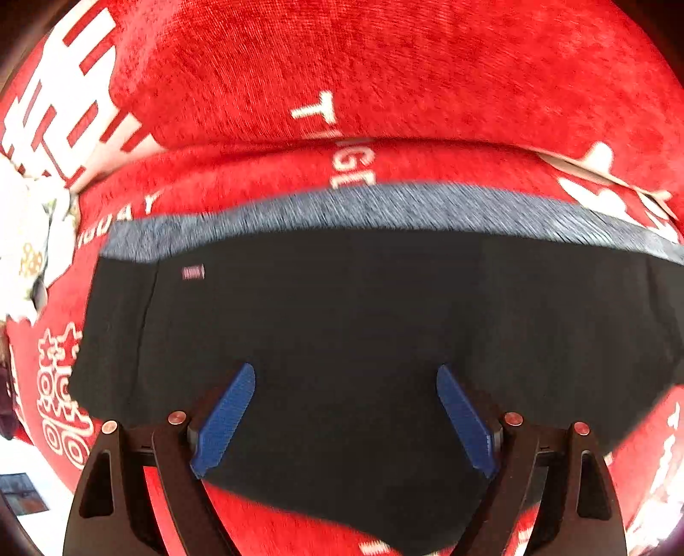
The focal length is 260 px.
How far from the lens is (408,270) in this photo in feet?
0.479

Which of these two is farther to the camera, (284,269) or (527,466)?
(284,269)

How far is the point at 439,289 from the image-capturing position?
0.459 feet

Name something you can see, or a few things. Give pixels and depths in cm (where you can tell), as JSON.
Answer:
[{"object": "red blanket", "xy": [384, 64]}, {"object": "grey-blue waistband", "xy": [384, 210], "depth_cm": 15.9}]

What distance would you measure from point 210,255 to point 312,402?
11.7 centimetres

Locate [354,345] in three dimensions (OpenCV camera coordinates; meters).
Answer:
(0.006, 0.028, 0.136)

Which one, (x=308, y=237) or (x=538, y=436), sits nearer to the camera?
(x=538, y=436)

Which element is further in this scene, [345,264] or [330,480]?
[345,264]

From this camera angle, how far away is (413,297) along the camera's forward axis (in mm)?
140

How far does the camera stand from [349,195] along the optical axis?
164mm

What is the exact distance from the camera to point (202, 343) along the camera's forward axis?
0.474 ft

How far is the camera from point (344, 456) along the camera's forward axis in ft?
0.376

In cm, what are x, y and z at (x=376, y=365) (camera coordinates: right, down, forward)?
(1.7, 3.8, 13.0)

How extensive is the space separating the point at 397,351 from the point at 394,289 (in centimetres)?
3.4

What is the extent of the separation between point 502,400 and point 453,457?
0.130 ft

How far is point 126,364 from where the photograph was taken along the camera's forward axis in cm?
14.2

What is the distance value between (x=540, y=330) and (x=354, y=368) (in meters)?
0.111

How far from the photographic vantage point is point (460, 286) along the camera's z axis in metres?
0.139
